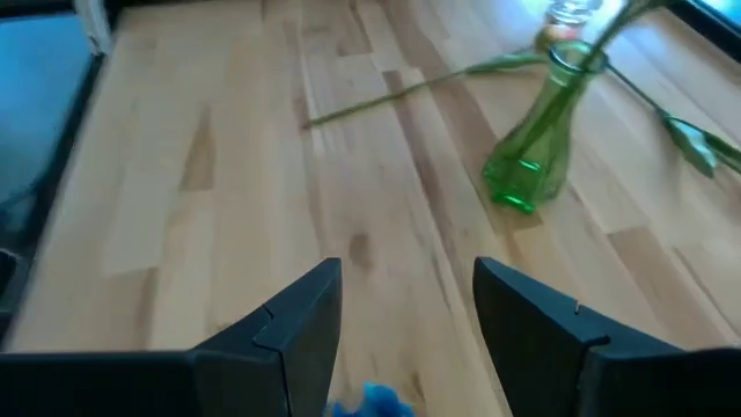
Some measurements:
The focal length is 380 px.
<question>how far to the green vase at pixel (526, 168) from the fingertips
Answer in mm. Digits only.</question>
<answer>215</answer>
